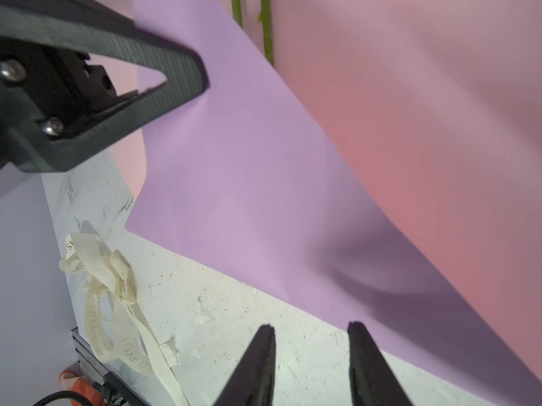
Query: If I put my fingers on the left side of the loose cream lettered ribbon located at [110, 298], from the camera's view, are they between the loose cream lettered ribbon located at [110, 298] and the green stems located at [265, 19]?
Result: no
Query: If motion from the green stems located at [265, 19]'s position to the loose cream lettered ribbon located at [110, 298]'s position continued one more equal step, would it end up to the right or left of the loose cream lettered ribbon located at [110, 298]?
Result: left
